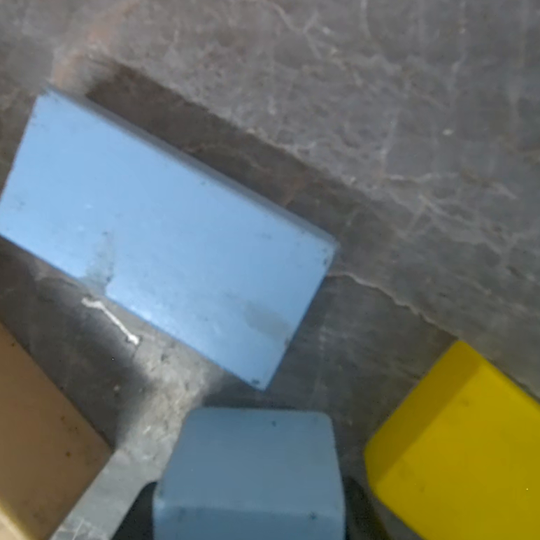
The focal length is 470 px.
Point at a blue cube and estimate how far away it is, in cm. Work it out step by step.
Pixel: (111, 205)
Opposite edges: (15, 157), (302, 316)
Span in the image = sqrt((302 - 15)^2 + (316 - 157)^2) = 328 px
Real span ≈ 5.9 cm
Distance = focal length * real span / span in the image = 470 * 5.9 / 328 = 8.5 cm
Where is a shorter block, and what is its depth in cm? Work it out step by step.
Pixel: (246, 508)
Opposite edges: (153, 532), (344, 532)
Span in the image = 344 - 153 = 191 px
Real span ≈ 3.0 cm
Distance = focal length * real span / span in the image = 470 * 3.0 / 191 = 7.4 cm
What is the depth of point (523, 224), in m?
0.090
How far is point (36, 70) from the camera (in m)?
0.101
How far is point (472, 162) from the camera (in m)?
0.090
